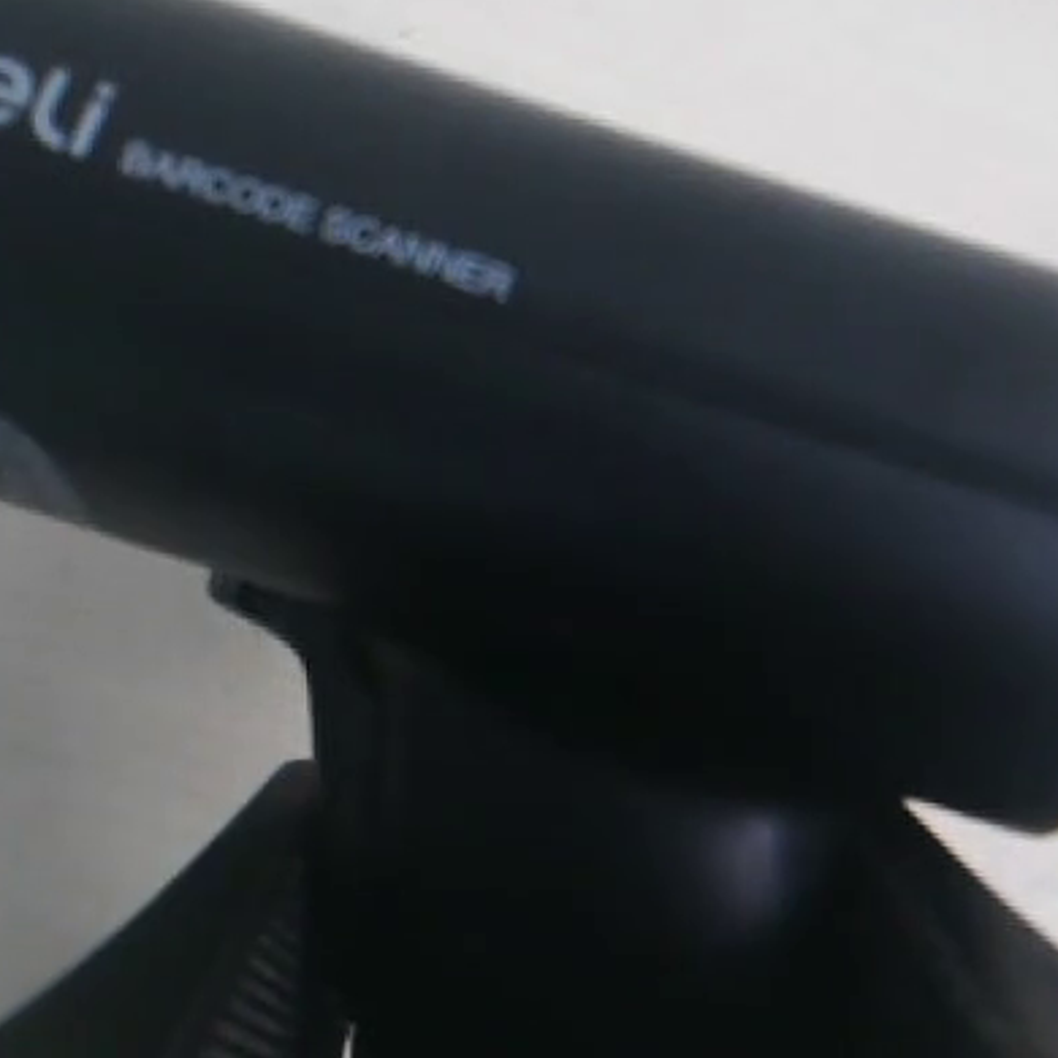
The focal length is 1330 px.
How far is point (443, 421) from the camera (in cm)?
8.5
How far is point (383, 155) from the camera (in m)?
0.087
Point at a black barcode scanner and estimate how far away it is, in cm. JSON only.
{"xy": [793, 495], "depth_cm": 8.5}
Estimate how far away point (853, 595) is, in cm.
8.6
